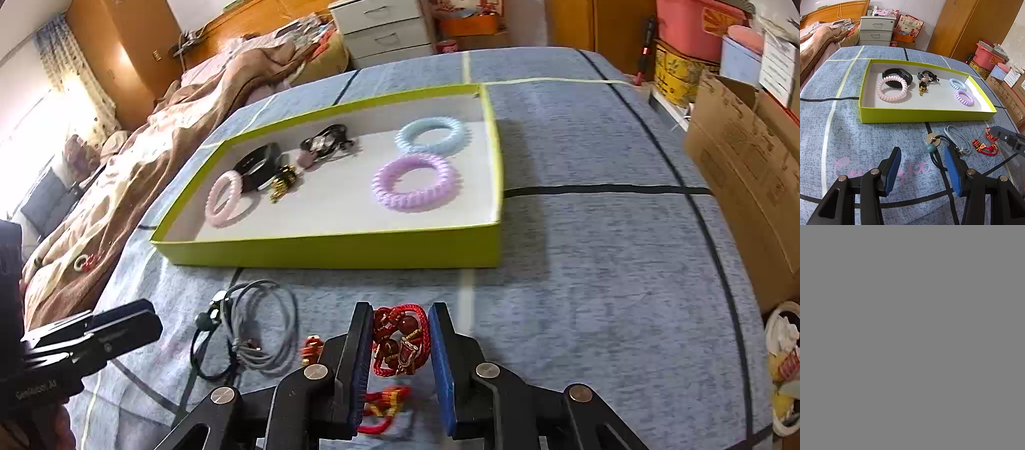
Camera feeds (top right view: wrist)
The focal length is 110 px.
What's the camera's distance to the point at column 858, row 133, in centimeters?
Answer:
14.5 centimeters
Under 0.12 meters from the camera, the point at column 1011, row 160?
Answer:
no
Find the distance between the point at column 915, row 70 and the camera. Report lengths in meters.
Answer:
0.268 meters
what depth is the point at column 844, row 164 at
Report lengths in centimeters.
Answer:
11.1 centimeters
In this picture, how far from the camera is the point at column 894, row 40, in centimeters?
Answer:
132.2 centimeters
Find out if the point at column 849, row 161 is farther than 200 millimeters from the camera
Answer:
no
